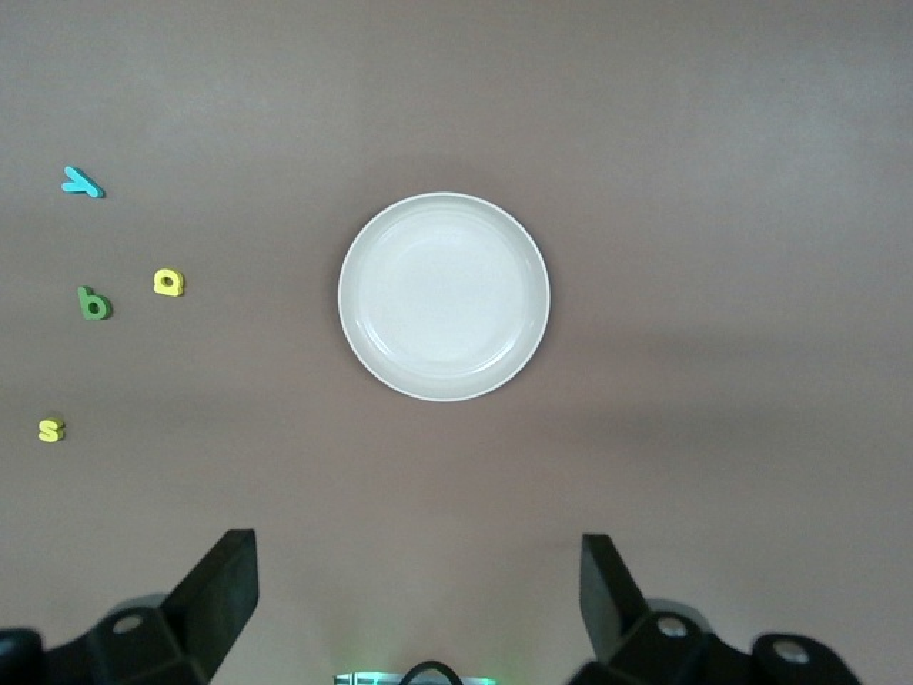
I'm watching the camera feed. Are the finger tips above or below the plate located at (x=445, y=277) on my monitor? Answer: below
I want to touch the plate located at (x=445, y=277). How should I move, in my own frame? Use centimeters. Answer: 0.1 right, 8.1 up and 37.9 forward
